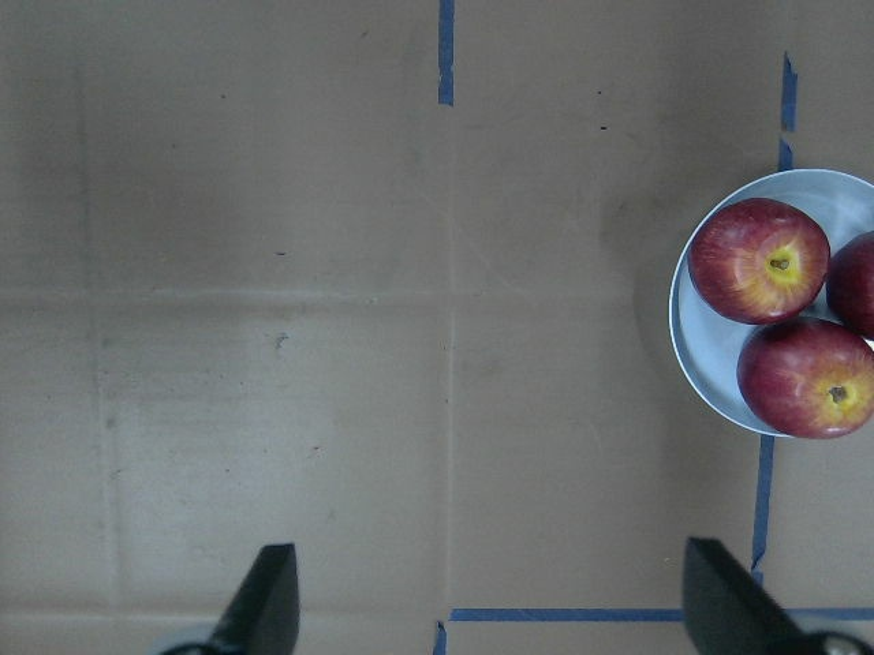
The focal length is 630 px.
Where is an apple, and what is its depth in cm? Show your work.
Position in the image: (759, 253)
Opposite edges: (713, 214), (805, 306)
Apparent size = √((805 - 713)² + (306 - 214)²) = 130 px
True size ≈ 7.7 cm
Distance = focal length × true size / apparent size = 630 × 7.7 / 130 = 37.3 cm
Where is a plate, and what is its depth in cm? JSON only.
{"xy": [836, 198], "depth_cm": 43.2}
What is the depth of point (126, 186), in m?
0.43
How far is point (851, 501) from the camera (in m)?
0.46
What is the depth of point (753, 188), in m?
0.42
